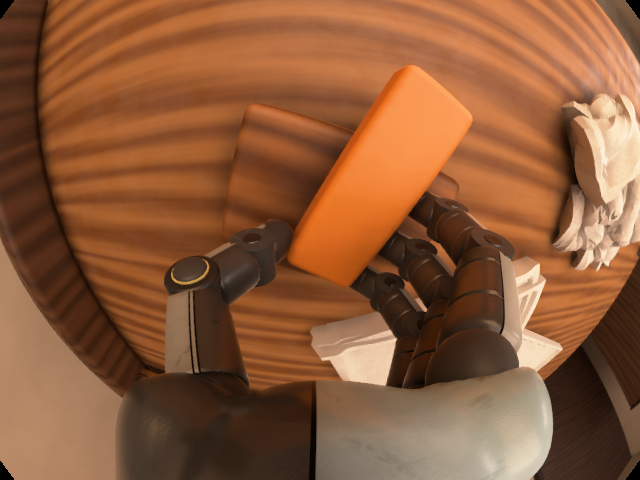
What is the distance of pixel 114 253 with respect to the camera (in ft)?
0.882

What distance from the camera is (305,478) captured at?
1.6 cm

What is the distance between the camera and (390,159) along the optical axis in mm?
112

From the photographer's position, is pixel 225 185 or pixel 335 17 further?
pixel 225 185

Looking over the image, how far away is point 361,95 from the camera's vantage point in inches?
6.83

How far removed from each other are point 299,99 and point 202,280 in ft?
0.544

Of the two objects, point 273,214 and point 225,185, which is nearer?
point 273,214

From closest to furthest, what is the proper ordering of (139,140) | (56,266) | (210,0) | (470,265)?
1. (470,265)
2. (210,0)
3. (139,140)
4. (56,266)

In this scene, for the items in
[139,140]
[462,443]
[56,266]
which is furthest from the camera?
[56,266]

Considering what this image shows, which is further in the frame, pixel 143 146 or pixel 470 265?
pixel 143 146

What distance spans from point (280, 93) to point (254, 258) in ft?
0.481

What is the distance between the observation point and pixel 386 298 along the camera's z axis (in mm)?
142

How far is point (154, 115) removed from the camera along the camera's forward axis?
0.175 m

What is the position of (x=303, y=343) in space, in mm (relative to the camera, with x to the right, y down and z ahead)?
(-26, 165, 348)

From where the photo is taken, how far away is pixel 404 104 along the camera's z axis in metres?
0.097

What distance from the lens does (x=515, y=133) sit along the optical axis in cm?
17.4

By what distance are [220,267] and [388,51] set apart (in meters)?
0.211

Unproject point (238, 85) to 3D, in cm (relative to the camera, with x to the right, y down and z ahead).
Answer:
(-7.2, -13.7, 16.8)

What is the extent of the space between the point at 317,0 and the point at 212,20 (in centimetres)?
9.7

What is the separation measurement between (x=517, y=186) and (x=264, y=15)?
322mm

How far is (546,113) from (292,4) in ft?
0.977

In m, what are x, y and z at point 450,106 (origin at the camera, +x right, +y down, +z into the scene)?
(0.068, -0.070, 0.096)

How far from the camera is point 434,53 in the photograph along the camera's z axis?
5.74 inches
